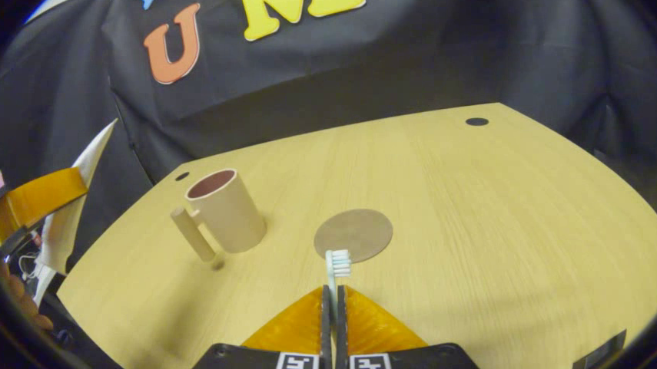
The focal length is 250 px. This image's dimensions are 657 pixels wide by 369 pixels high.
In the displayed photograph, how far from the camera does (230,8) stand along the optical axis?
21.15 inches

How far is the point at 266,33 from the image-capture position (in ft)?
1.824

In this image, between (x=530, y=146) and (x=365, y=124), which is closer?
(x=530, y=146)

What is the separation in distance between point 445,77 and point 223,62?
63.8 centimetres

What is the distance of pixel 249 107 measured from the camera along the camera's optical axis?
26.73 inches

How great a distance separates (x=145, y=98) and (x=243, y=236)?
3.031 feet

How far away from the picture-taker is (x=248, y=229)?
0.987ft

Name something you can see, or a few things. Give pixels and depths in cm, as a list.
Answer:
- tabletop (459, 203): 27.7 cm
- flat coaster (353, 235): 28.5 cm
- cup (226, 209): 27.3 cm

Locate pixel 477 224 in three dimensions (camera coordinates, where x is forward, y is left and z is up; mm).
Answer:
(237, -165, -52)

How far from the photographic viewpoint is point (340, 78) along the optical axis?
0.583 m

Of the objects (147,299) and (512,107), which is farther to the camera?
(512,107)

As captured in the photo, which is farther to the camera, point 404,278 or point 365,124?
point 365,124

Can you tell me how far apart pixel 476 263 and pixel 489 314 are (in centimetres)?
6.3

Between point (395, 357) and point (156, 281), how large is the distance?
0.375 m

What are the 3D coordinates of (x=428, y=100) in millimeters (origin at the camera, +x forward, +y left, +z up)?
(570, -258, 246)

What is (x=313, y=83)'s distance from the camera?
0.604 meters

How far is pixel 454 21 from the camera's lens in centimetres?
40.8

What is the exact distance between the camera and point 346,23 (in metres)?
0.491
